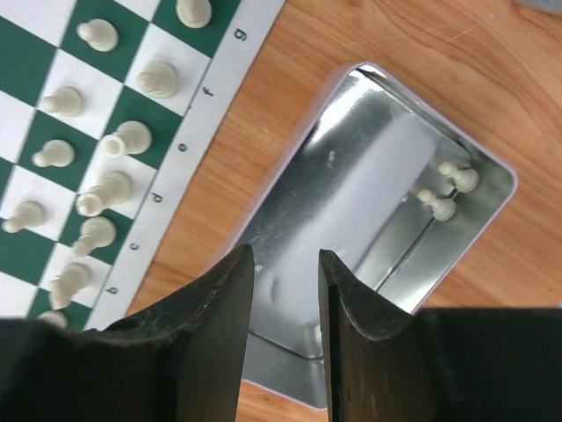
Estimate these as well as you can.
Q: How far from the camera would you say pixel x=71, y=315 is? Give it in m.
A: Looks like 0.267 m.
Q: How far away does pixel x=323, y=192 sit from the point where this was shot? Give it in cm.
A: The depth is 24.4 cm.
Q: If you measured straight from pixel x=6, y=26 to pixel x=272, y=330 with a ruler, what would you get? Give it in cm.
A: Looks like 24.3 cm.
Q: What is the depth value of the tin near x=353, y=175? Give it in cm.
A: It's roughly 24.1 cm from the lens.
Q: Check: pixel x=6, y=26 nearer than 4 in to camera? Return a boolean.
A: False
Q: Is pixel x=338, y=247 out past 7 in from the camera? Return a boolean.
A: True
